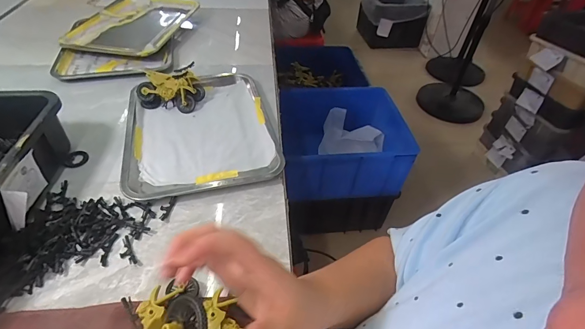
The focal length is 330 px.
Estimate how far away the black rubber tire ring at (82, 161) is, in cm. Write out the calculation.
Endpoints: (63, 164), (89, 155)
Physical size ≈ 4.7 cm
Apparent size = sqrt((89 - 63)^2 + (164 - 155)^2) = 28 px
Depth = focal length * physical size / apparent size = 330 * 4.7 / 28 = 55.4 cm
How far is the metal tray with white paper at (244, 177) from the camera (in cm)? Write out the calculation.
Endpoints: (122, 157), (284, 157)
Physical size ≈ 31.2 cm
Apparent size = 284 - 122 = 162 px
Depth = focal length * physical size / apparent size = 330 * 31.2 / 162 = 63.6 cm
